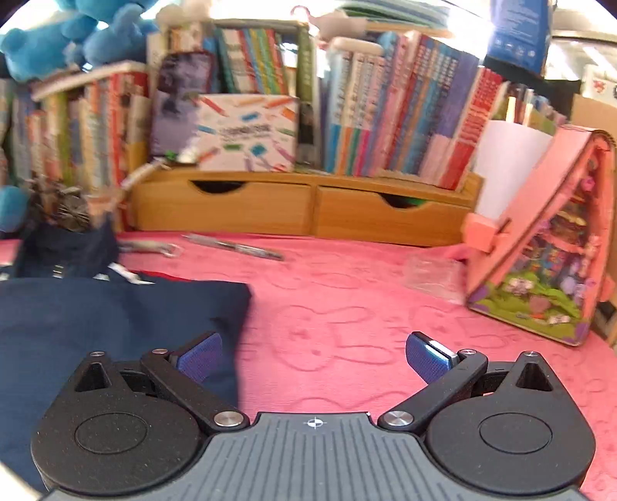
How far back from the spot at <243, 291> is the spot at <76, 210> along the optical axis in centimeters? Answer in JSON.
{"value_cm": 10.3}
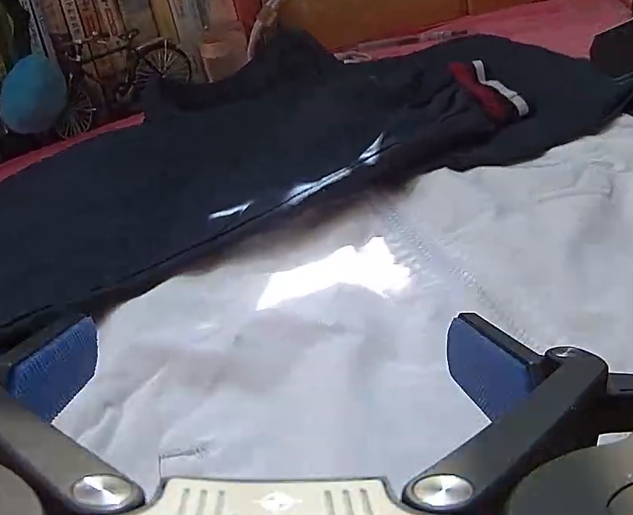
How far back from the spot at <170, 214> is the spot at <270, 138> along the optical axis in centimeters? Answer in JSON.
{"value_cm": 7.2}
